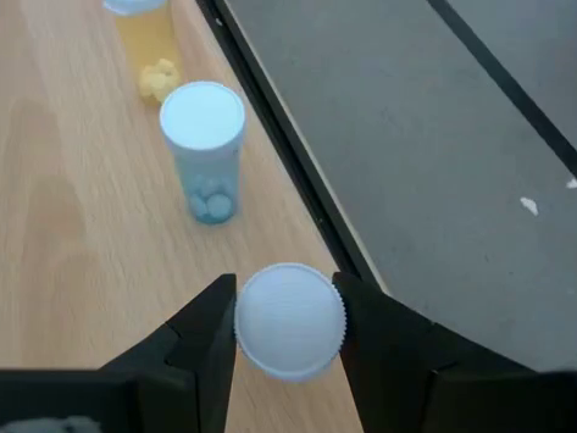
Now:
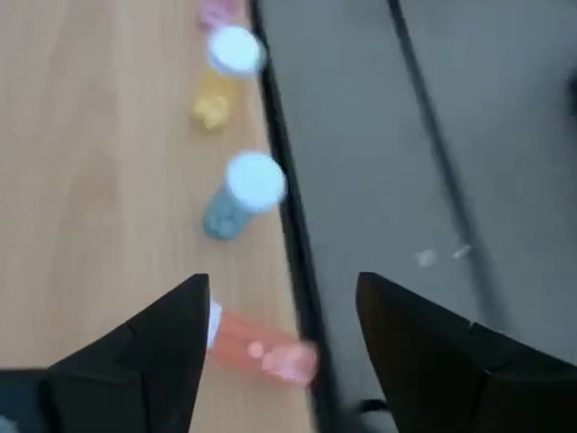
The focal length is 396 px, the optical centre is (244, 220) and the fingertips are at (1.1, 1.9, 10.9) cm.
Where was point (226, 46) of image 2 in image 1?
out of view
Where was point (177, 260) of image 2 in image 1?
[168, 270]
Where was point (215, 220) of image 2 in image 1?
[201, 201]
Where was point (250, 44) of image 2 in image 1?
out of view
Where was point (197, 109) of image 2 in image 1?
[142, 84]
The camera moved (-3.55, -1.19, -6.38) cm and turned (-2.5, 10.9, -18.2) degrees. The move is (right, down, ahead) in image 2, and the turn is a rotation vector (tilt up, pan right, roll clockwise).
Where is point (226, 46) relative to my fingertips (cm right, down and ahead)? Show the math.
Same point in image 1: out of view, so can't triangulate
Depth ≈ 19.1 cm
Right of the camera = (x - centre x) · depth / focal length = (226 - 244) · 19.1 / 396 = -0.9 cm
Down from the camera = (y - centre y) · depth / focal length = (46 - 220) · 19.1 / 396 = -8.4 cm
Offset = (right, down, depth) - fingertips = (-0.9, -8.4, 19.1) - (1.1, 1.9, 10.9) = (-2.0, -10.3, 8.2) cm
If I closed now, would that point be between the fingertips? no
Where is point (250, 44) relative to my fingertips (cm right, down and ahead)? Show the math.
Same point in image 1: out of view, so can't triangulate
Depth ≈ 19.4 cm
Right of the camera = (x - centre x) · depth / focal length = (250 - 244) · 19.4 / 396 = 0.3 cm
Down from the camera = (y - centre y) · depth / focal length = (44 - 220) · 19.4 / 396 = -8.6 cm
Offset = (right, down, depth) - fingertips = (0.3, -8.6, 19.4) - (1.1, 1.9, 10.9) = (-0.8, -10.5, 8.5) cm
If I closed now, would that point be between the fingertips? no
